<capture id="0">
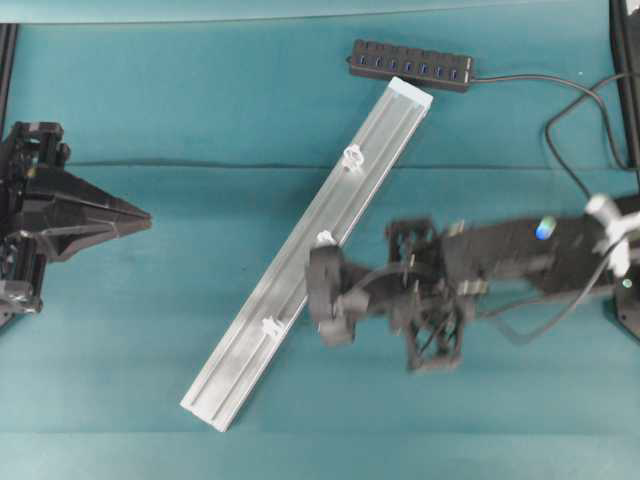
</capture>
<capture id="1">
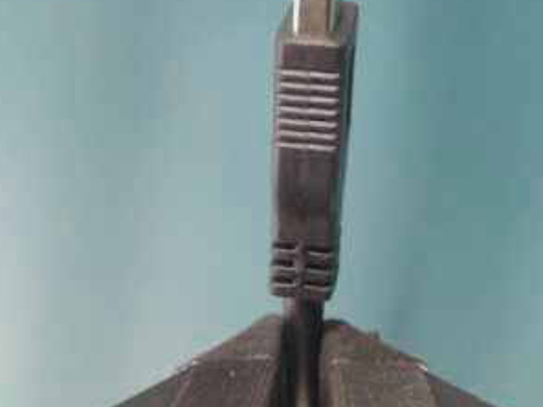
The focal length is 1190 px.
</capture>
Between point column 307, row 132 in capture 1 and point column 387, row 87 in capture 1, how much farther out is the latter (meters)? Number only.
0.090

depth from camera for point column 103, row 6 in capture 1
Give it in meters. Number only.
0.234

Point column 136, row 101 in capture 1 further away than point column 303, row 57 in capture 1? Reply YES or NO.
YES

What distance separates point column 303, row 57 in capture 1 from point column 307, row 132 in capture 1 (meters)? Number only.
0.009

